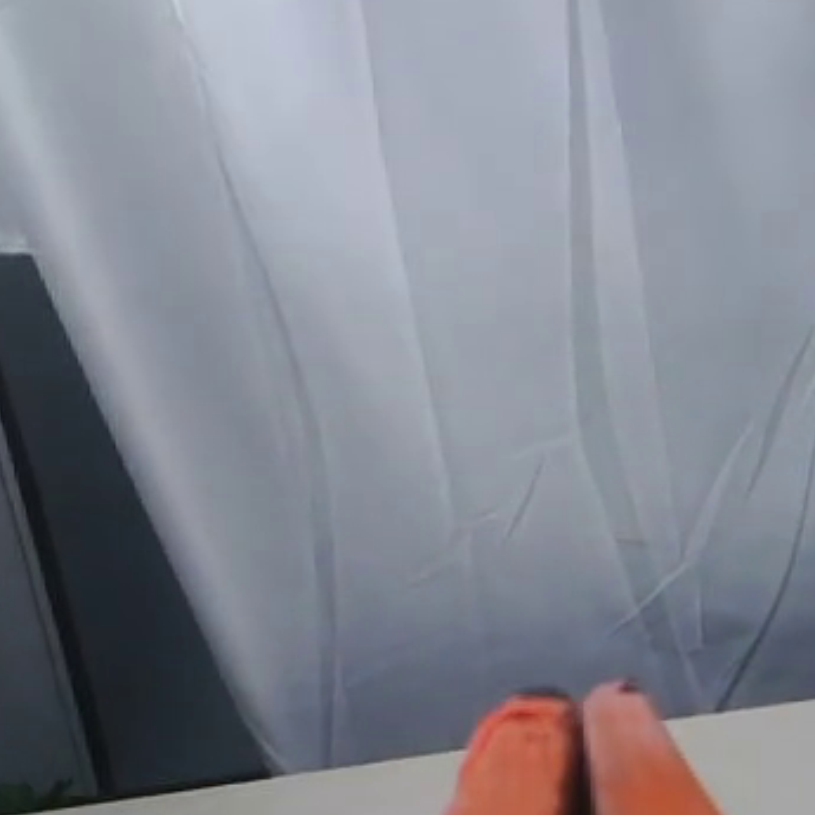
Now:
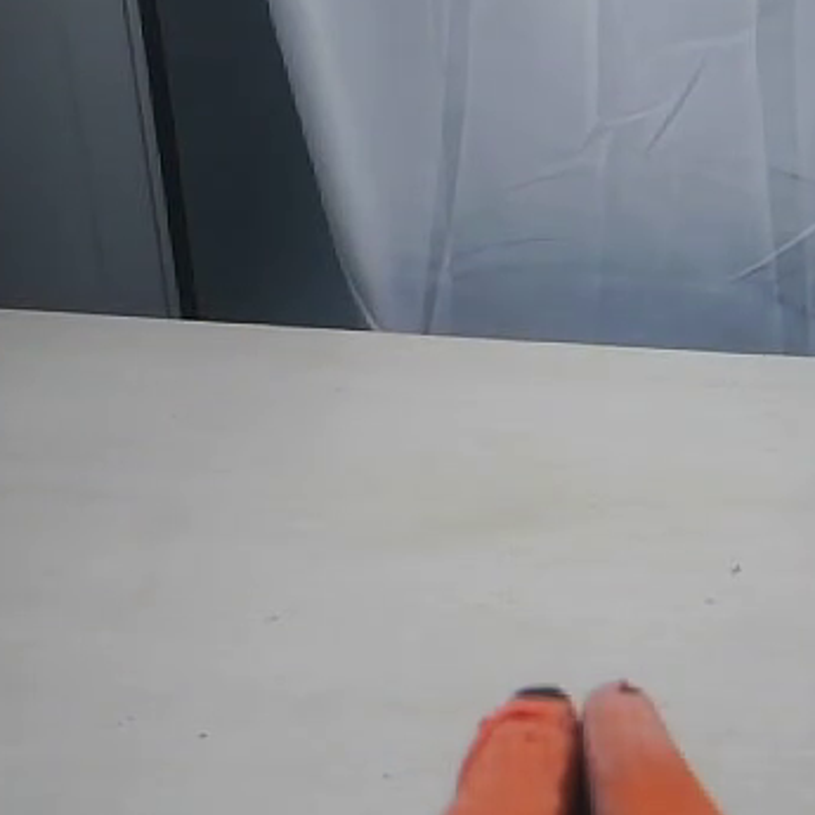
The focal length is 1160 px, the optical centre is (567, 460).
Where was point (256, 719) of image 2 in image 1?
out of view
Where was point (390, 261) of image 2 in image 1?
[283, 687]
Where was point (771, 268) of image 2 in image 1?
[638, 621]
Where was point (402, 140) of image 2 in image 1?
[278, 580]
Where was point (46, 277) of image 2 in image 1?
out of view
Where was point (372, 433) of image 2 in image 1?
out of view
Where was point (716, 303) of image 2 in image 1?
[595, 661]
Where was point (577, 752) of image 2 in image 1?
on the gripper
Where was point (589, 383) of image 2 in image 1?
hidden
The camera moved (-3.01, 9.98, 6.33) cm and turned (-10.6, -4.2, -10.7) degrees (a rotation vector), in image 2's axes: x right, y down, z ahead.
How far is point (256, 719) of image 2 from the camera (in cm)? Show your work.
Match in image 1: out of view, so can't triangulate
Depth ≈ 39.3 cm
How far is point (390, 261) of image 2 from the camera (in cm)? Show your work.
Match in image 1: (283, 687)
Lens distortion: small
Without the rotation = (283, 687) rotated by (10.6, 4.2, 10.7) degrees = (359, 422)
Parallax in y = 422 - 261 = 161 px
Pixels from centre = 422 - 460 = -38 px
Depth = (focal length × move down - pixels from centre × move ahead) / parallax = (1160 × 9.98 - (-38) × 6.33) / 161 = (11576.8 - (-240.54)) / 161 = 11817.34 / 161 = 73.4 cm
